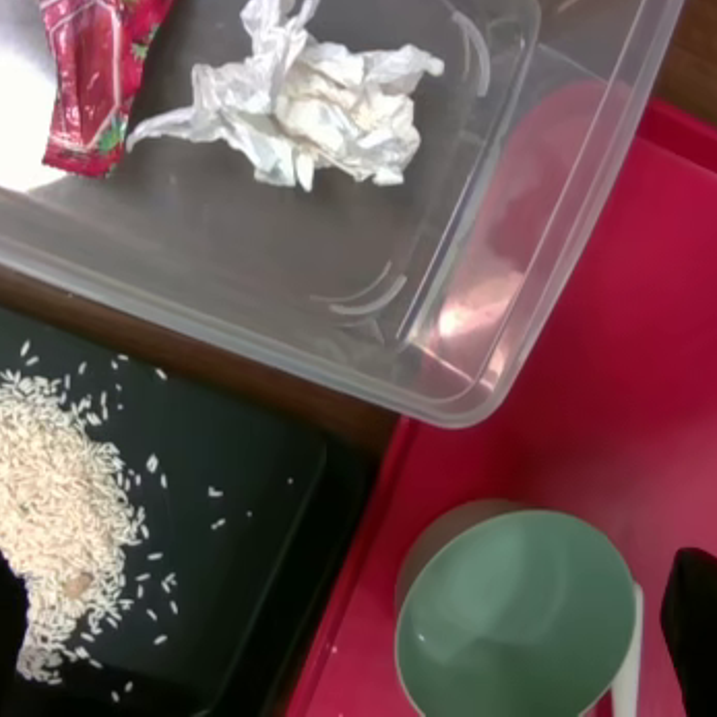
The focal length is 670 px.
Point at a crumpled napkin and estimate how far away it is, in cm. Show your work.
Location: (313, 98)
Edges: (214, 66), (406, 167)
Size in the image = √((406 − 214)² + (167 − 66)²) = 217 px
Real size ≈ 8.8 cm
Distance = focal length × real size / size in the image = 670 × 8.8 / 217 = 27.2 cm
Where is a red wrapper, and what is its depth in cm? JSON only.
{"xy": [96, 67], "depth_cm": 26.7}
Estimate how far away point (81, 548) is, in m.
0.311
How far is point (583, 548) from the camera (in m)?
0.335
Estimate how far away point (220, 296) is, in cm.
30.5
